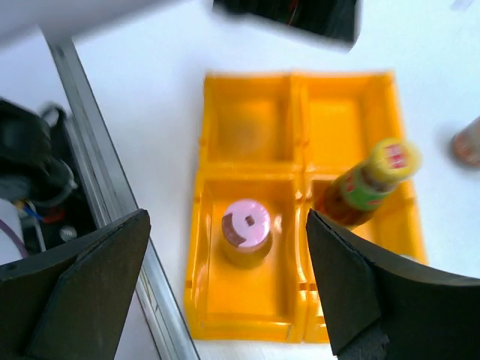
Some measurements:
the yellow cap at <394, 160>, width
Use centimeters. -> 4 cm
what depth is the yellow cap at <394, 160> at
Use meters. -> 0.21 m
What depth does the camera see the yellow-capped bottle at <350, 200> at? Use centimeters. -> 26 cm
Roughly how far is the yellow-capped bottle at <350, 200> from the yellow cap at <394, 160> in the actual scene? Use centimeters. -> 6 cm
